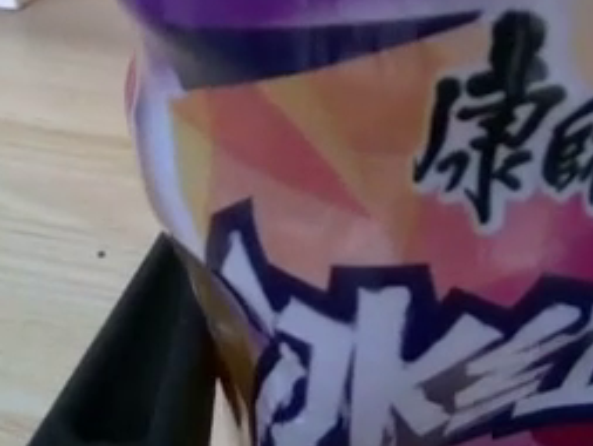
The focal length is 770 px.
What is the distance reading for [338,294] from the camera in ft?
0.22

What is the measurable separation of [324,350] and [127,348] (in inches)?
1.23

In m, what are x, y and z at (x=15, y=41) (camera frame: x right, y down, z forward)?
(-0.152, -0.099, 0.430)

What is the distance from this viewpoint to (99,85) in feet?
1.27

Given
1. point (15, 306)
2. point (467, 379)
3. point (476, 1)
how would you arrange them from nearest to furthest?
point (476, 1) → point (467, 379) → point (15, 306)

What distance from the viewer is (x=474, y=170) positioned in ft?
0.20

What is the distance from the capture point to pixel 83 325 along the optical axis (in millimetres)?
243

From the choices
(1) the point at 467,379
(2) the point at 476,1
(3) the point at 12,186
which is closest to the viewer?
(2) the point at 476,1

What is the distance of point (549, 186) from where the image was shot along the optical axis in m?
0.06

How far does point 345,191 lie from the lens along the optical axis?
6.3 centimetres

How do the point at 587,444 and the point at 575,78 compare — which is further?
the point at 587,444

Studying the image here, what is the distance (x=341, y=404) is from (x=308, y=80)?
0.110 ft

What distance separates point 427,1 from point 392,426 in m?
0.04

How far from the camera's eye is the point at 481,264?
0.07m

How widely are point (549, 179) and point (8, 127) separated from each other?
326mm

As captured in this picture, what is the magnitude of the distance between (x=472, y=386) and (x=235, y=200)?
1.12 inches

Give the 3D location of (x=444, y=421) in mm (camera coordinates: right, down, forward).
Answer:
(15, 20, 75)

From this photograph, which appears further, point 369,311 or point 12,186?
point 12,186

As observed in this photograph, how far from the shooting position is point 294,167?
0.06 metres

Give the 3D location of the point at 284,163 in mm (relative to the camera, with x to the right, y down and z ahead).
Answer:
(-1, -5, 63)

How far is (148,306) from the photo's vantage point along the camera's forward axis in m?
0.10

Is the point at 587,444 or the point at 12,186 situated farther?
the point at 12,186
